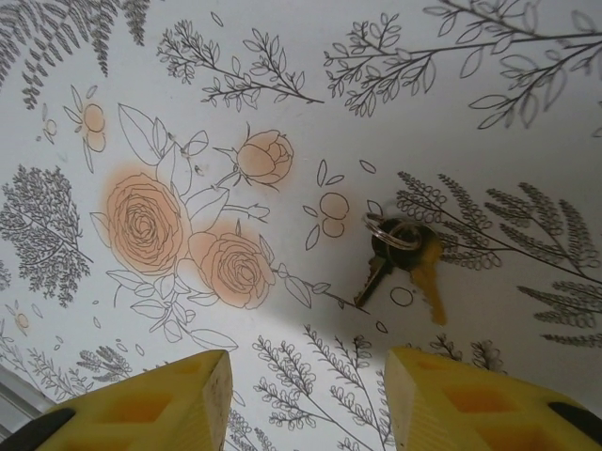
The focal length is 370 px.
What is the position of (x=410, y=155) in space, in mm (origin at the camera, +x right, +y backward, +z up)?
(28, -96, 18)

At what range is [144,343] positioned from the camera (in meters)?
0.149

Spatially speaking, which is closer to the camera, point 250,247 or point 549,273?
point 549,273

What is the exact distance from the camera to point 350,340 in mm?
113

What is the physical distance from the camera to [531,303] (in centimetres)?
9.2

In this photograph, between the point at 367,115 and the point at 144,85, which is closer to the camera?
the point at 367,115

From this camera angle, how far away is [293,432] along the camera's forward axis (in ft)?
0.421

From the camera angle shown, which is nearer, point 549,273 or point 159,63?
point 549,273

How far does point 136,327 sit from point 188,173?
0.070m

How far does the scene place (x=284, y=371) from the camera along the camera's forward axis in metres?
0.125

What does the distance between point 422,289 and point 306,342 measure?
0.137 feet

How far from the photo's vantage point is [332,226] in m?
0.108

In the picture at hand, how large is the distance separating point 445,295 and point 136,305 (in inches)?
4.56

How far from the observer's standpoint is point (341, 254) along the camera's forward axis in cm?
10.9

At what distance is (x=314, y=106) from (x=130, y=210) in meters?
0.081

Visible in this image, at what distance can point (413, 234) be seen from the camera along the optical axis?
9.9 centimetres

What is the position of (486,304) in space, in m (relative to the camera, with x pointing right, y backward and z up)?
(0.048, -0.096, -0.021)

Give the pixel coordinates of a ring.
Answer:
[378, 228]
